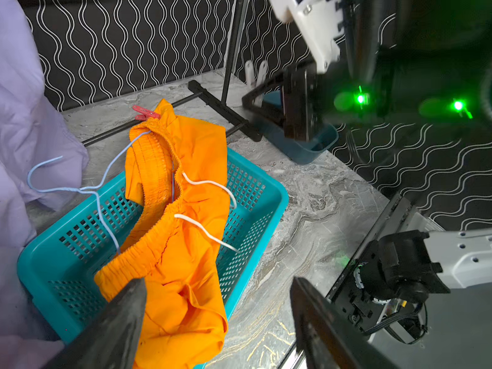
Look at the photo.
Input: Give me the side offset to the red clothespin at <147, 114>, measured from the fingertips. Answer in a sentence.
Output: With respect to the gripper tips, the lateral displacement of the red clothespin at <147, 114> is 14.7 cm to the left.
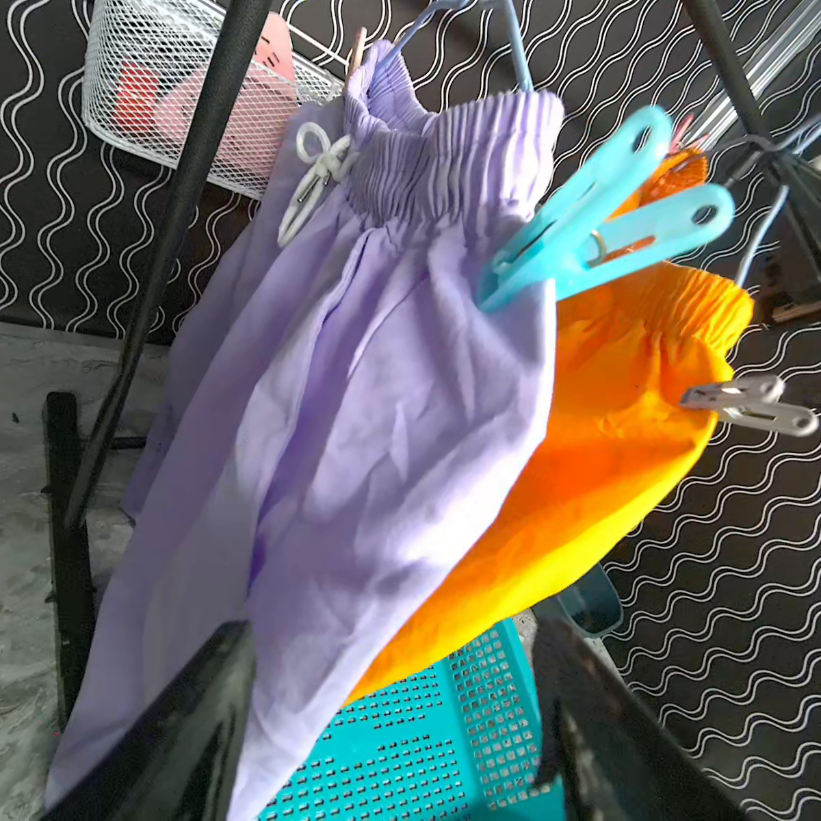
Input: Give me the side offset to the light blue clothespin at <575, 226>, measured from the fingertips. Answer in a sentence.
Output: With respect to the gripper tips, the lateral displacement of the light blue clothespin at <575, 226> is 5.4 cm to the right.
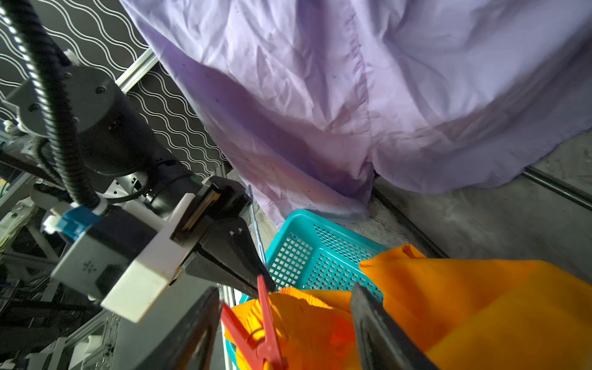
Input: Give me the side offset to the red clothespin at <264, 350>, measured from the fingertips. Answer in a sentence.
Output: With respect to the gripper tips, the lateral displacement of the red clothespin at <264, 350> is 1.3 cm to the left.
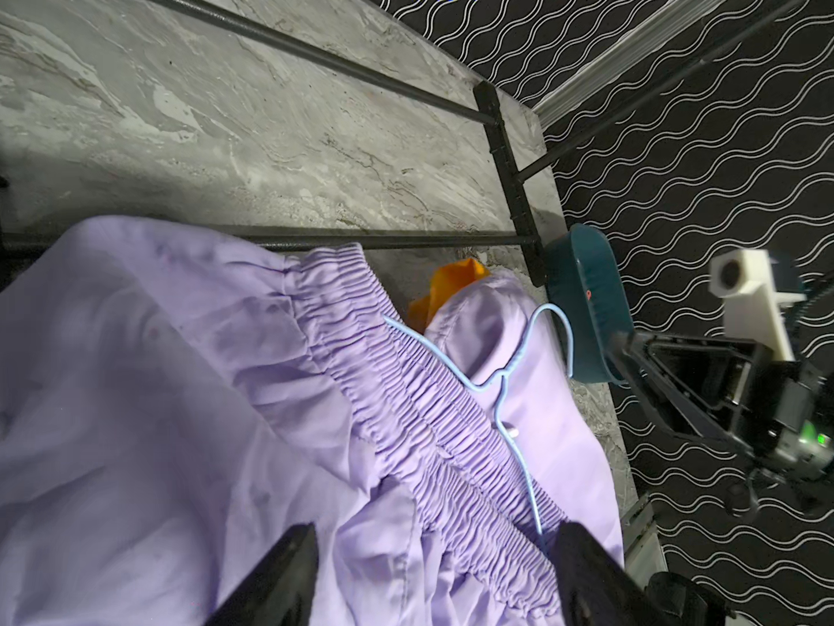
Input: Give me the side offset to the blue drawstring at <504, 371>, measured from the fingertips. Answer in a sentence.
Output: With respect to the gripper tips, the lateral displacement of the blue drawstring at <504, 371> is 4.3 cm to the right.
